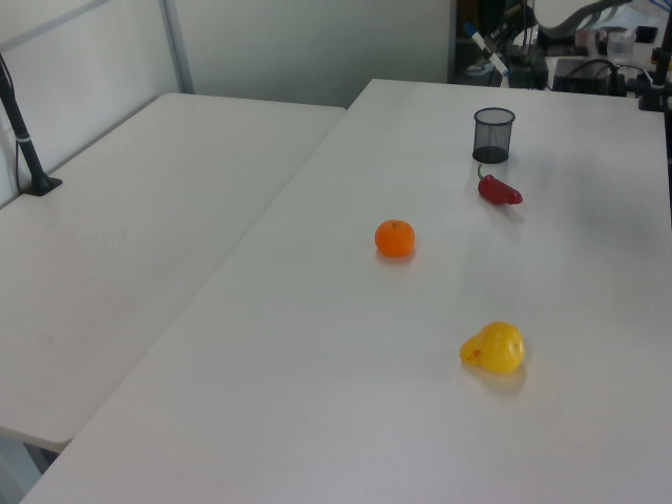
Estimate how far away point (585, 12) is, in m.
1.019
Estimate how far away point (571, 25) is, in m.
1.049
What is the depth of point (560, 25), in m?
1.057
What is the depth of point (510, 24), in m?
1.253
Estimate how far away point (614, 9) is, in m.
1.091
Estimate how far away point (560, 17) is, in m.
1.047
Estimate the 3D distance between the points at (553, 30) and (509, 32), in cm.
22.5
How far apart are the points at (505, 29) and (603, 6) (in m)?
0.287
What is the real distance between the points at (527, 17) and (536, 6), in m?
0.159
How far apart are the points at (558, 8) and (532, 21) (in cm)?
20.0
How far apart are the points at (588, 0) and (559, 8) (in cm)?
4.9
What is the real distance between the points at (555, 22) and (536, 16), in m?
0.040
